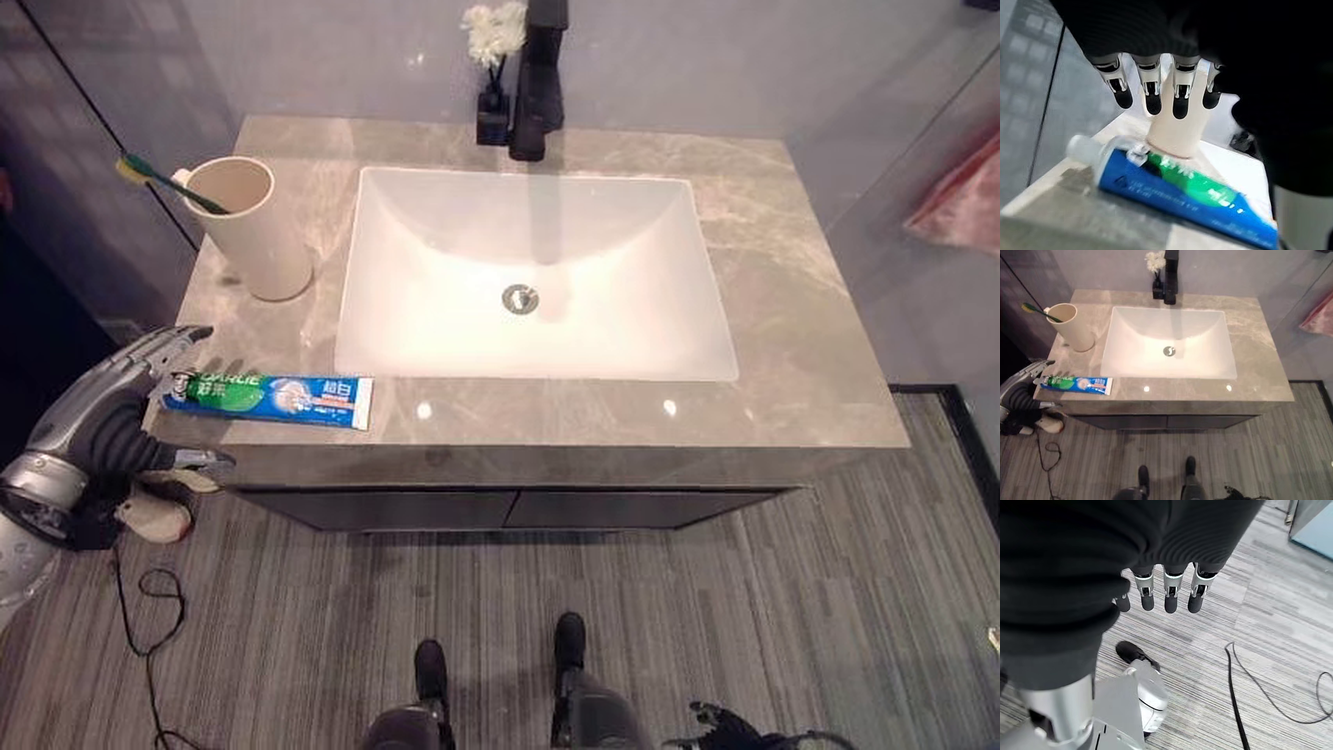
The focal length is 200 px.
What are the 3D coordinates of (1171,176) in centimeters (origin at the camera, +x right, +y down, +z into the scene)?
(0.5, 4.6, 17.6)

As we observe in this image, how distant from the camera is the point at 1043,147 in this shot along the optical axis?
606mm

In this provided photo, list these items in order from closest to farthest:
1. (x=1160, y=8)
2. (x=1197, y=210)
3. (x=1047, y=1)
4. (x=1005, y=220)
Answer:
(x=1160, y=8)
(x=1005, y=220)
(x=1197, y=210)
(x=1047, y=1)

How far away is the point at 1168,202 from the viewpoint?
0.170m

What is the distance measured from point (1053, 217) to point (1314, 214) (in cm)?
15.1

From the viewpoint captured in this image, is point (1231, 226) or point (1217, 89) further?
point (1231, 226)

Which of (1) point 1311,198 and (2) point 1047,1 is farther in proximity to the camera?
(2) point 1047,1

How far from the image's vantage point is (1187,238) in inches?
6.22

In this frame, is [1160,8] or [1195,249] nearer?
[1160,8]

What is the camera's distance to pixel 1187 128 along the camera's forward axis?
12.96 inches

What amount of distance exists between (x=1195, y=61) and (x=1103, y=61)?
0.050m

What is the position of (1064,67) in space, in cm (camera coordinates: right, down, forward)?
(-28.2, -16.1, 56.9)

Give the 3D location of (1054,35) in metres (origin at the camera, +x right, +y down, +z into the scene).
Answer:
(-0.297, -0.238, 0.553)

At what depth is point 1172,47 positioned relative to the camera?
8.4cm

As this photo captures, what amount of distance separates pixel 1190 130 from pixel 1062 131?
44.2 cm

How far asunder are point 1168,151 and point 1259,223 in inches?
7.50

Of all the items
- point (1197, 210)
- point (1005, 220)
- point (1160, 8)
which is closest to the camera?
point (1160, 8)

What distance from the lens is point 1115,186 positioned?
0.561ft

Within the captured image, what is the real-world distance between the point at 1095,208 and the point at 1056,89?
1.711 ft

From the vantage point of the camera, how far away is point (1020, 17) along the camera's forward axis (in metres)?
0.538

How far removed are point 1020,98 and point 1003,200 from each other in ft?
1.085

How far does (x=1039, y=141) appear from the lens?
0.602 meters

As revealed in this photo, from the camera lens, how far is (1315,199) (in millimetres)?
70
